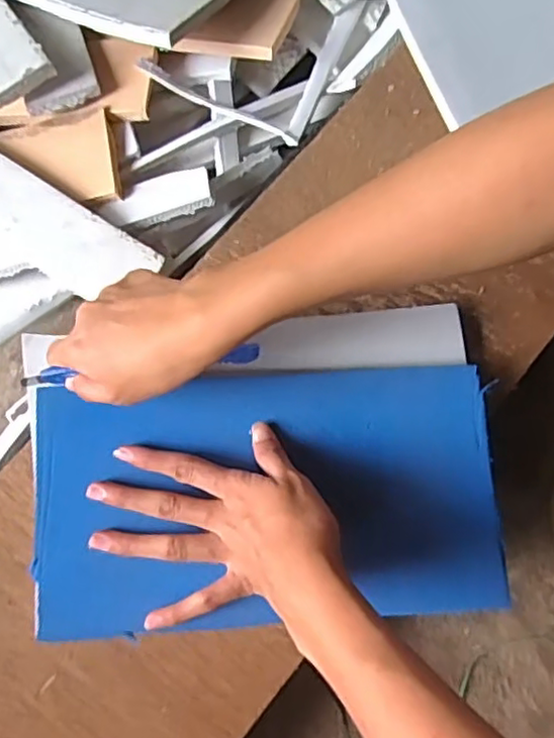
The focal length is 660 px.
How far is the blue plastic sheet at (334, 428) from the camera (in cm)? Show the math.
Edge pixels: (35, 510), (496, 496)
Physical size ≈ 28.5 cm
Size in pixels = √((496 − 35)² + (510 − 496)²) = 461 px
Depth = focal length × physical size ÷ size in pixels = 660 × 28.5 ÷ 461 = 40.8 cm
